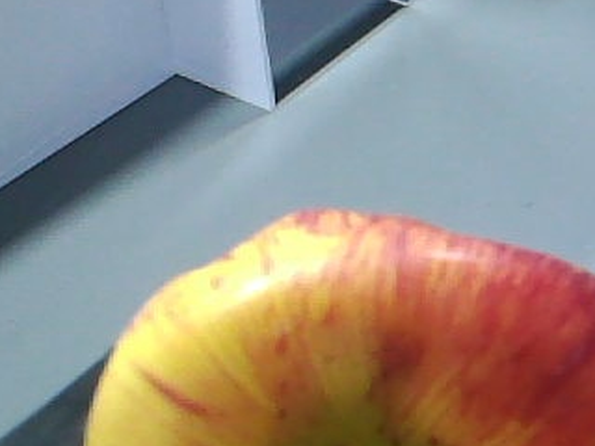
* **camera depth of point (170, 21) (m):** 2.31
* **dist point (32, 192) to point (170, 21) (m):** 0.55
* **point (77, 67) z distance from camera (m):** 2.16
